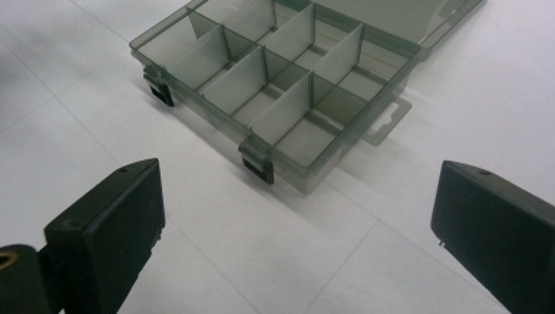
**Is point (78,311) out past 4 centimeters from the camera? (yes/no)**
Yes

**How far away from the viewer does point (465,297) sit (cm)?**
Roughly 17.6 centimeters

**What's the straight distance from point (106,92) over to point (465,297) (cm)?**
Roughly 32.6 centimeters

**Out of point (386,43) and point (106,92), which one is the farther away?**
Point (106,92)

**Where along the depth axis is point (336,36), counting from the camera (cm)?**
Roughly 27.1 centimeters

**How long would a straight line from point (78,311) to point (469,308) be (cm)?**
Roughly 19.0 centimeters

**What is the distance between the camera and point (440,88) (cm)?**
Roughly 25.3 centimeters

